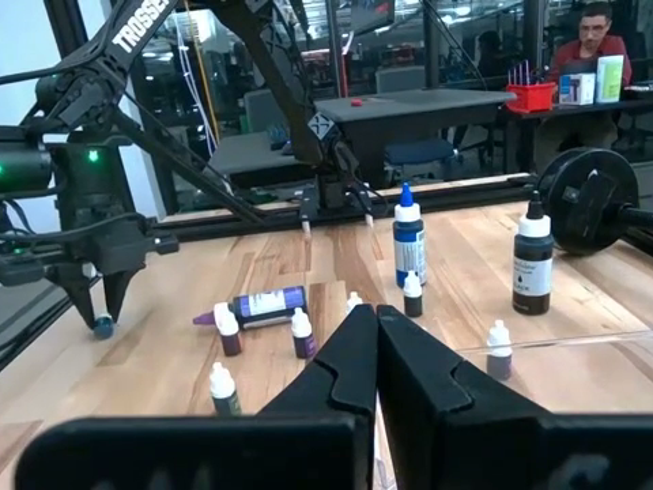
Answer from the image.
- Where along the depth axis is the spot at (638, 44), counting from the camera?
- Depth: 319.7 centimetres.
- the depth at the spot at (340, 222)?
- 76.9 centimetres.
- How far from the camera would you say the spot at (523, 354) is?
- 37.8 centimetres.
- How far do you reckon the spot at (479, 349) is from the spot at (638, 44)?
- About 388.5 centimetres.
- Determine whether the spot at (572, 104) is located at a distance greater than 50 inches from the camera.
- yes
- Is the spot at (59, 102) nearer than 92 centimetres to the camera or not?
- yes
